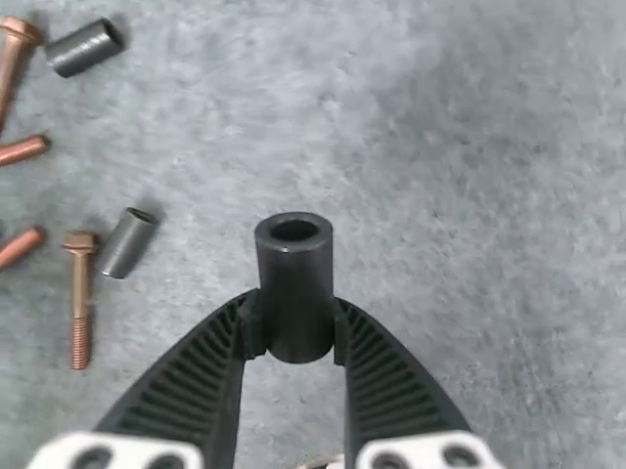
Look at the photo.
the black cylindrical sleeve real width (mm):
19
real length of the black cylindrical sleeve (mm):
41
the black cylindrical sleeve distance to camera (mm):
108
